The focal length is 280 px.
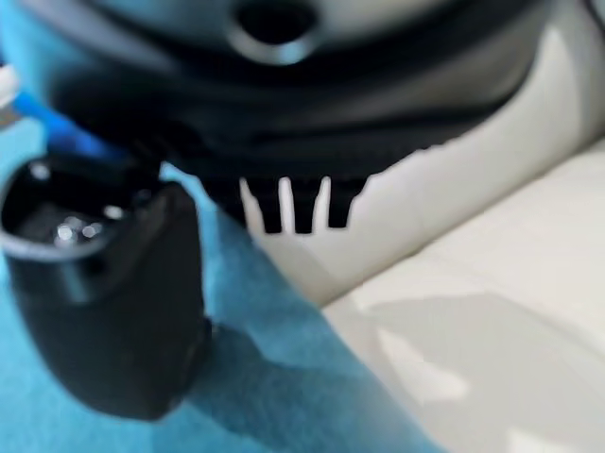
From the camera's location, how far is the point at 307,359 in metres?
0.108

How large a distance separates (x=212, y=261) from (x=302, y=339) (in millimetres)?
47

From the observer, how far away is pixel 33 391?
0.346ft

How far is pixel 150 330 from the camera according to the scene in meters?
0.060

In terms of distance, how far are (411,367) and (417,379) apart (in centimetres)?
1.1

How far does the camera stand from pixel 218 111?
0.157ft

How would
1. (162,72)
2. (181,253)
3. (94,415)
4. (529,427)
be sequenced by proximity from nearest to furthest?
(162,72) → (181,253) → (94,415) → (529,427)

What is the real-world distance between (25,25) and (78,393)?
0.067 meters

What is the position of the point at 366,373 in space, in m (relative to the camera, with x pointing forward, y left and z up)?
(0.118, -0.027, -0.057)

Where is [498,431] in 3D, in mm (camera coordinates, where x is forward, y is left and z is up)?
(171, -119, -118)

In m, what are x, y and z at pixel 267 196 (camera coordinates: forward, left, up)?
(0.106, 0.013, 0.015)

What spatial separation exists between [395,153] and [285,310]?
0.071 meters

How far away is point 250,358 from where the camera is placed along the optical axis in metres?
0.104

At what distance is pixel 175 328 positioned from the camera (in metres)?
0.068

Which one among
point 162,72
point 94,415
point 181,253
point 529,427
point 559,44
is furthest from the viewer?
point 559,44

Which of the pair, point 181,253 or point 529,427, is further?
point 529,427

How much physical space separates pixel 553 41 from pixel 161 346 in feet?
1.538

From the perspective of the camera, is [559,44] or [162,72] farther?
[559,44]

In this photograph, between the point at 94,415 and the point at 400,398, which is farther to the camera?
the point at 400,398

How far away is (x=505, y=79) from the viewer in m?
0.060

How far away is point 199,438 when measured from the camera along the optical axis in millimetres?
101

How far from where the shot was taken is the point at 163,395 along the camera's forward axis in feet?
0.225

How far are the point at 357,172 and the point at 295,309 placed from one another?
0.207 ft
